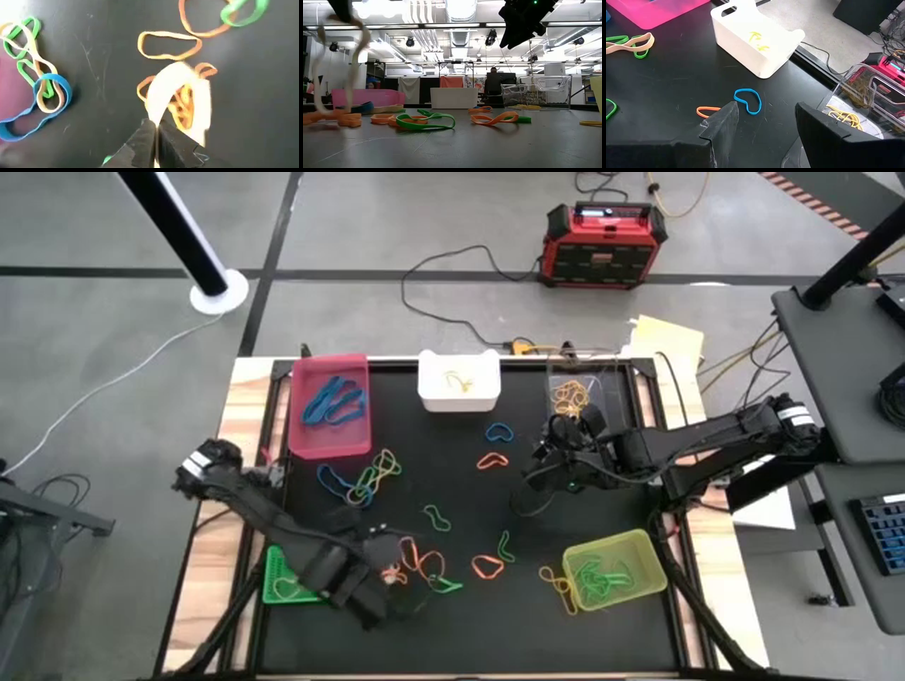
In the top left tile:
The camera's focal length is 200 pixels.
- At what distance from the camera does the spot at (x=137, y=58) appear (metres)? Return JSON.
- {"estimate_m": 0.259}
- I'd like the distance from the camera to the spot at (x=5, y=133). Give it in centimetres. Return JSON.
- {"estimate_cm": 29.8}
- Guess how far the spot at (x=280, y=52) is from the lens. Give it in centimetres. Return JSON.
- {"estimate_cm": 23.0}
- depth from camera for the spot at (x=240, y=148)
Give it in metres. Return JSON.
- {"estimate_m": 0.247}
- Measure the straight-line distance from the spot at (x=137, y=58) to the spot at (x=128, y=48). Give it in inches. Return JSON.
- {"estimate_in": 0.7}
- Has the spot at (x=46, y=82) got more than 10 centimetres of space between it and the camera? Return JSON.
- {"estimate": true}
